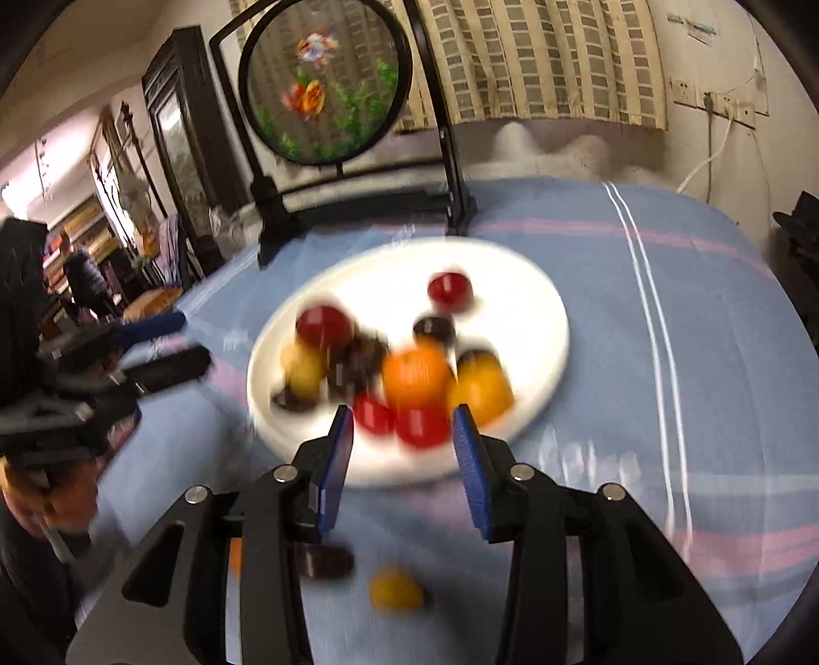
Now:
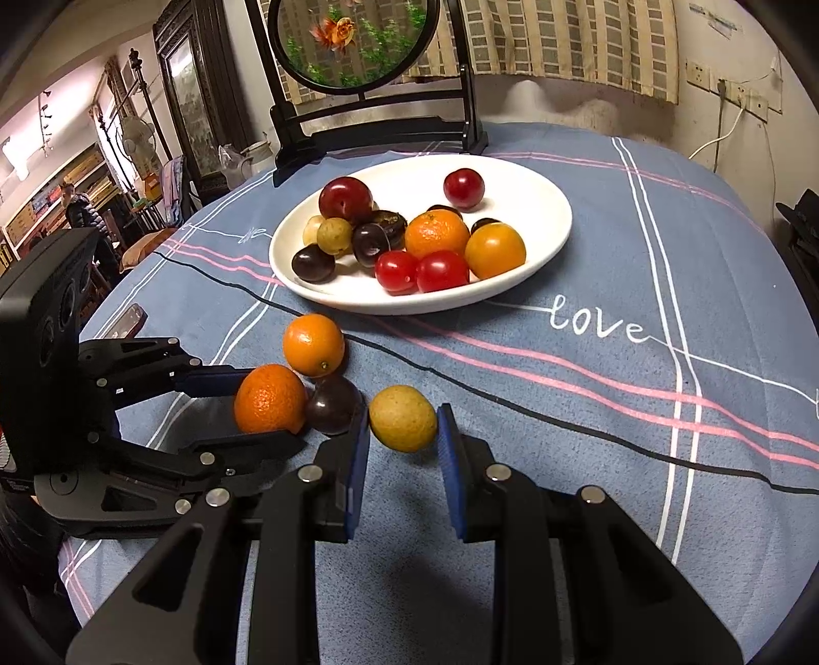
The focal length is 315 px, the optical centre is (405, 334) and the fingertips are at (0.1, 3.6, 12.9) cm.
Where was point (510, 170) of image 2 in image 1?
[499, 258]
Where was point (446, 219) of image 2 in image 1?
[424, 360]
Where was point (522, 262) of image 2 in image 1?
[509, 405]
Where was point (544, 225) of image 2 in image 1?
[537, 338]
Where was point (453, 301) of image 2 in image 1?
[434, 471]
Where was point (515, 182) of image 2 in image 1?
[505, 275]
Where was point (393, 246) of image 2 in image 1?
[372, 384]
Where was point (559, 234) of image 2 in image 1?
[554, 350]
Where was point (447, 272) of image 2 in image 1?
[426, 430]
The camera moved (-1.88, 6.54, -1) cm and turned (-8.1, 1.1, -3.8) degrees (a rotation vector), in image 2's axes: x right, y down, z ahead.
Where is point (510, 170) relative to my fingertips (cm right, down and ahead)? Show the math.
In image 1: (499, 258)
Lens distortion: too large to triangulate
Estimated depth ≈ 27.4 cm
Right of the camera ≈ 10.6 cm
Down from the camera ≈ -16.5 cm
Offset = (right, down, depth) − fingertips = (10.6, -16.5, 27.4) − (0.1, 3.6, 12.9) = (10.5, -20.1, 14.5) cm
Would the fingertips close on that exact spot? no
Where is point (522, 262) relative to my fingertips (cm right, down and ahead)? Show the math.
In image 1: (509, 405)
Lens distortion: too large to triangulate
Estimated depth ≈ 17.2 cm
Right of the camera ≈ 6.8 cm
Down from the camera ≈ -4.2 cm
Offset = (right, down, depth) − fingertips = (6.8, -4.2, 17.2) − (0.1, 3.6, 12.9) = (6.7, -7.8, 4.3) cm
Would the fingertips close on that exact spot? no
